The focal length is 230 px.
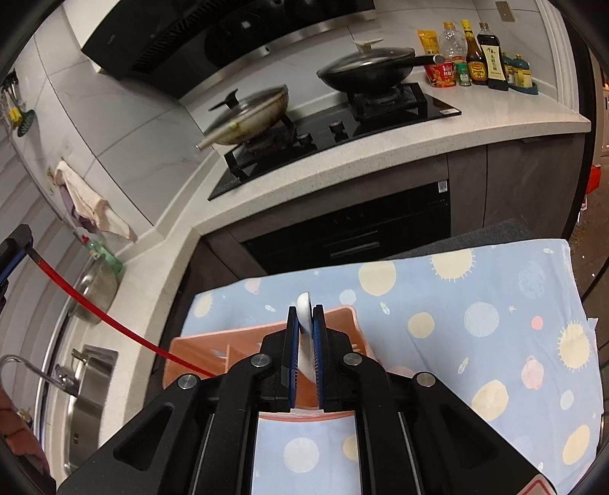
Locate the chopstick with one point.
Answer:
(114, 323)

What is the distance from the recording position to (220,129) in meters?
0.510

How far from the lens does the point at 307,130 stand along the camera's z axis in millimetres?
712

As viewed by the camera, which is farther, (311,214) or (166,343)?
(311,214)

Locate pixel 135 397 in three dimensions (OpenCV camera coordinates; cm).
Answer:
(-33.1, 27.5, 30.5)

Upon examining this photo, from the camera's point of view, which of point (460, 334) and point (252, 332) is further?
point (460, 334)

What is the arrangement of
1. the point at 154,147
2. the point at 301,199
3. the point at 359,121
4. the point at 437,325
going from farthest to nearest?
the point at 154,147, the point at 359,121, the point at 301,199, the point at 437,325

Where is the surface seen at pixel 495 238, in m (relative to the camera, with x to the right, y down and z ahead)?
(0.278, -0.025, 0.265)

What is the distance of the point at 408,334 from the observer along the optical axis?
25.7 cm

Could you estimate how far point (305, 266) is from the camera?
29.12 inches

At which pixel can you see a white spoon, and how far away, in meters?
(305, 305), 0.111 meters

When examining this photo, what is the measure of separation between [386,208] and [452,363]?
0.427 m

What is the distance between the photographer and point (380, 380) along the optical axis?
0.061 metres

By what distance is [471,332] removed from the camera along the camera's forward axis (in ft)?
0.717

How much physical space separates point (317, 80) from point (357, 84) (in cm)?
36.3

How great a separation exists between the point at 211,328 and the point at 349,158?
438 mm

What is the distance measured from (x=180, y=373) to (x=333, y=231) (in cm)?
51.5

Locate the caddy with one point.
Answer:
(190, 358)

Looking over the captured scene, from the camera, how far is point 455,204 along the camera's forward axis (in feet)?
1.732

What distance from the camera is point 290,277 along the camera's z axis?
1.207 ft
